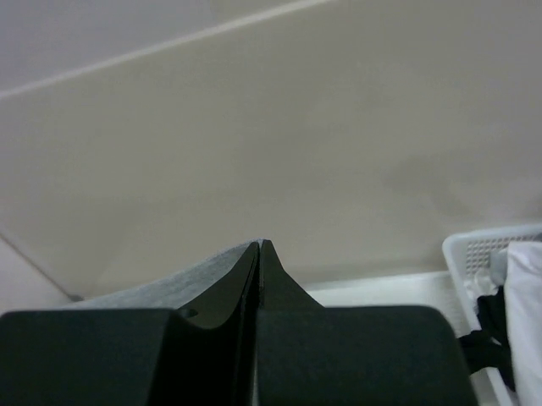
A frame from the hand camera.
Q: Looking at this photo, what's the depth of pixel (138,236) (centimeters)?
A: around 71.2 centimeters
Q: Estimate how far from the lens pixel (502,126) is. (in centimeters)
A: around 46.1 centimeters
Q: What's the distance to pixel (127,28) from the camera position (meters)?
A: around 0.428 meters
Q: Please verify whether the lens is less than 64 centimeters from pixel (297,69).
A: yes
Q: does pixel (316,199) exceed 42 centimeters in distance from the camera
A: yes
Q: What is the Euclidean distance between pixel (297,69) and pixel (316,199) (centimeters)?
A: around 23.2 centimeters
